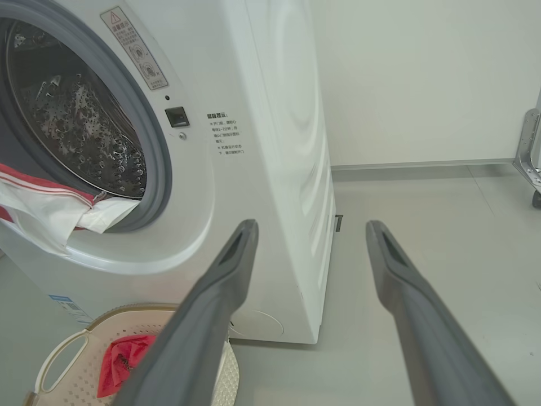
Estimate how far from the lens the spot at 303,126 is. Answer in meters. Depth: 0.473 m.
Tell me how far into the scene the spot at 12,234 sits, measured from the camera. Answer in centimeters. About 50.2 cm.
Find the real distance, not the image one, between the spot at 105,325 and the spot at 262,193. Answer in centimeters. Close to 42.5 cm.
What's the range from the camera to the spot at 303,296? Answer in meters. Maybe 0.418 m.
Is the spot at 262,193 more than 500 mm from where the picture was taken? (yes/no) No.
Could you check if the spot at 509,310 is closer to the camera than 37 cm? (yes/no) No.
